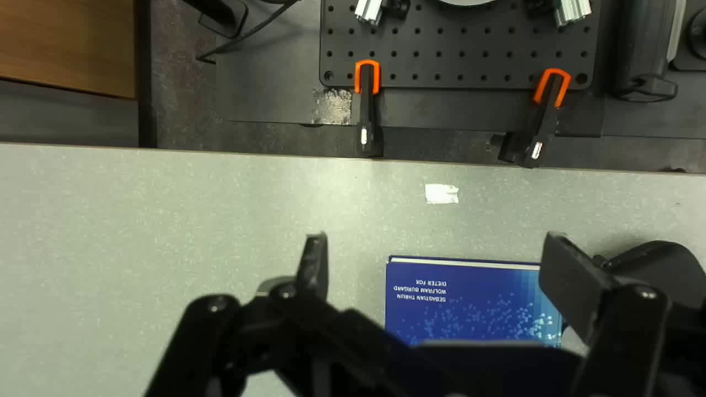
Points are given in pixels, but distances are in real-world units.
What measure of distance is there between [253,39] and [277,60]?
1.75 inches

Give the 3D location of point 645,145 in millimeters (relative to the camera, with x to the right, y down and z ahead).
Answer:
(850, -159, 1186)

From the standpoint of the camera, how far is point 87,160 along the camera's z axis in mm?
603

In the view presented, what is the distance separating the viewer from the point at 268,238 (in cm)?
56.8

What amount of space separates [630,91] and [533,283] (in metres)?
0.23

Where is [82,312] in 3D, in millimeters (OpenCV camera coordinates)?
(-429, 178, 638)

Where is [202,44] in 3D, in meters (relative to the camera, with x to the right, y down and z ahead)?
(-0.552, -0.564, 1.464)

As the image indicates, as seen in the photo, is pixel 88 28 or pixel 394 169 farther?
pixel 88 28

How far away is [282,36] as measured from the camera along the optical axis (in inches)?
21.21

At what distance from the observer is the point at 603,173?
48.5 cm

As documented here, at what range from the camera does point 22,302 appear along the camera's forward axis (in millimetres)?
655

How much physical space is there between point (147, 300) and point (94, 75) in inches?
41.97

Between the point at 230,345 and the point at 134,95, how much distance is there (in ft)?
5.44

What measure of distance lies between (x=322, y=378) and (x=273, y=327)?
0.070ft

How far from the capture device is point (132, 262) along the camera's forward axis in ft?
2.01

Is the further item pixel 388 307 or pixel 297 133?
pixel 297 133

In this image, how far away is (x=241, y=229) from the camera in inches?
22.58

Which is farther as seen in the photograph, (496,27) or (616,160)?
(616,160)

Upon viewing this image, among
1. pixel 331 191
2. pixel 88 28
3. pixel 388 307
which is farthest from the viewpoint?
pixel 88 28

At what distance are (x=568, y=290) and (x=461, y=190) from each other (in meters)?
0.38

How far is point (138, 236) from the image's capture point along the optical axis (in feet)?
1.98

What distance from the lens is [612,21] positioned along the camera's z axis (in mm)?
452

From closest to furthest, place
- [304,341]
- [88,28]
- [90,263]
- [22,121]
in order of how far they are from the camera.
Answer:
1. [304,341]
2. [90,263]
3. [22,121]
4. [88,28]
